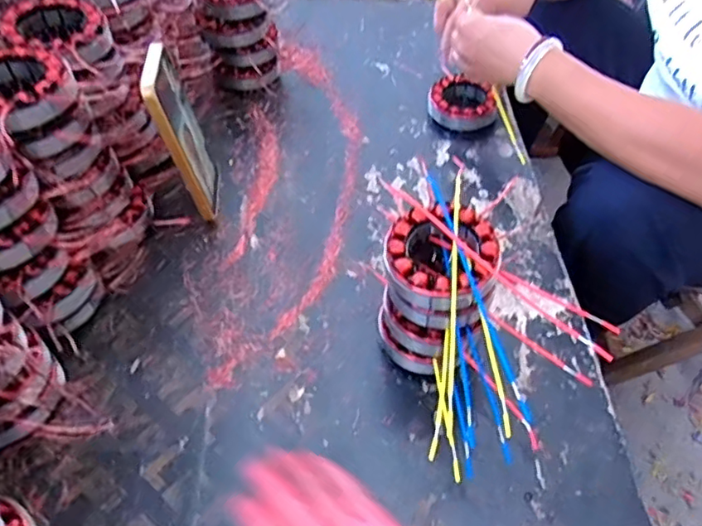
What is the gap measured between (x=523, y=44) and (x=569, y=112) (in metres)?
0.09

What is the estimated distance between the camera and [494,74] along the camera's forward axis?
0.63 meters

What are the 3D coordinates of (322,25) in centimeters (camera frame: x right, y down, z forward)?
(-3.9, -34.6, 86.1)

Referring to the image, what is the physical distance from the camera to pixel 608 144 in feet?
1.91

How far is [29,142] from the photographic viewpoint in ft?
1.63

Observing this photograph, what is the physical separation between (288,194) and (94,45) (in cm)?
22.6

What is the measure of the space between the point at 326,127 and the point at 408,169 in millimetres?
124

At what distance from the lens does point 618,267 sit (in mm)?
625

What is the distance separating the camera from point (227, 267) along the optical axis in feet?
1.98

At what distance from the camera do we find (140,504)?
0.46 m

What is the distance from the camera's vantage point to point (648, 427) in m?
1.04

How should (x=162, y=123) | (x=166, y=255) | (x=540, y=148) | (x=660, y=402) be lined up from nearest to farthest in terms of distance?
(x=162, y=123) < (x=166, y=255) < (x=660, y=402) < (x=540, y=148)

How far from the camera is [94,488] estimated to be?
0.46m

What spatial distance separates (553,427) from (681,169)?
28.8 cm

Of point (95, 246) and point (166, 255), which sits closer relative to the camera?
point (95, 246)

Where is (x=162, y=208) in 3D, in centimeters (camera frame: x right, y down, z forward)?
(-19.8, -5.9, 65.5)

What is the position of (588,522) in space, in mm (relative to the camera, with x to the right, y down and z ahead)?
(176, 192, 428)

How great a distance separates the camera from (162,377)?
20.73 inches

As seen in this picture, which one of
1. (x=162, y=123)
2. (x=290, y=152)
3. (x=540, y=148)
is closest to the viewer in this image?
(x=162, y=123)

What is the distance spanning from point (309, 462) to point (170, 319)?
0.708ft

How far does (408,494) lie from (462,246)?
0.19 m

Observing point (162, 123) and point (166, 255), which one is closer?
point (162, 123)
